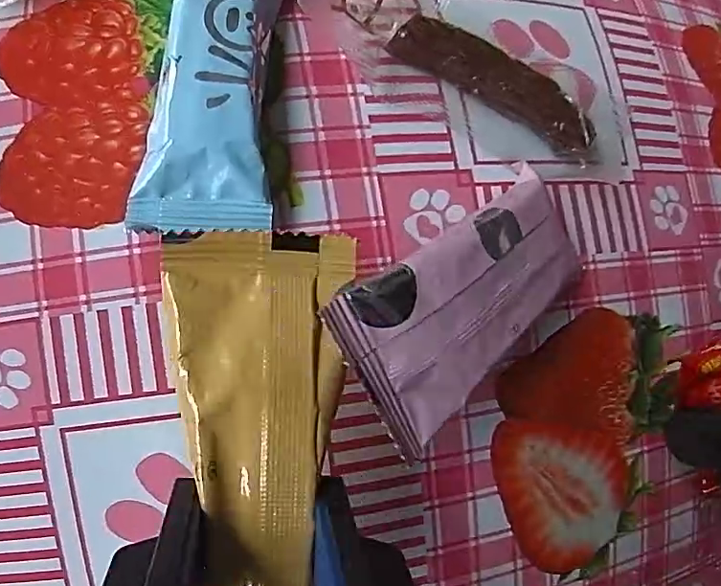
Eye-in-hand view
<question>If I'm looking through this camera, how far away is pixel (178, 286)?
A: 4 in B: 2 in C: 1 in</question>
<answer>A</answer>
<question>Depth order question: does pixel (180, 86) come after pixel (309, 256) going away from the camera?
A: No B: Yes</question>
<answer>B</answer>
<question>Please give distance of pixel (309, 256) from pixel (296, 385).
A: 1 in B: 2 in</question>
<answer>A</answer>
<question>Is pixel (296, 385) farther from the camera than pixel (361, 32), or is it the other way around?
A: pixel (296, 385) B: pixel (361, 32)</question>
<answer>B</answer>
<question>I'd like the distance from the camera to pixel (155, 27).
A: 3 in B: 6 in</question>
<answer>B</answer>
